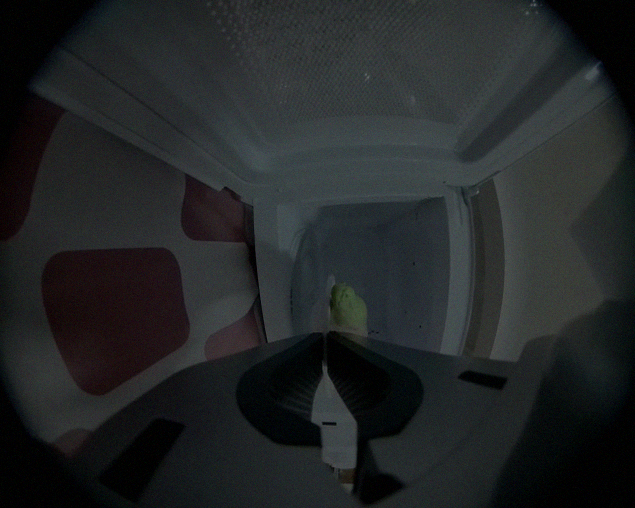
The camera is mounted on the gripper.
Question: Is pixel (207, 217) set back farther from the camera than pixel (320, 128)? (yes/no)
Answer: yes

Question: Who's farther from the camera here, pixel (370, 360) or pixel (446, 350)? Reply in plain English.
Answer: Pixel (446, 350), I'd say.

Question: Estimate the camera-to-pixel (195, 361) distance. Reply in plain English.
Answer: 74mm.

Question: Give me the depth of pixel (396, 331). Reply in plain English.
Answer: Depth: 306mm.

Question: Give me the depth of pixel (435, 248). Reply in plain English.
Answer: It's 155mm away.

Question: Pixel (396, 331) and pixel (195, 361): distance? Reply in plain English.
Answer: Roughly 367mm in a straight line.

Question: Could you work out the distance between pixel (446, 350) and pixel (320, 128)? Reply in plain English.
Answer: It's about 253mm.

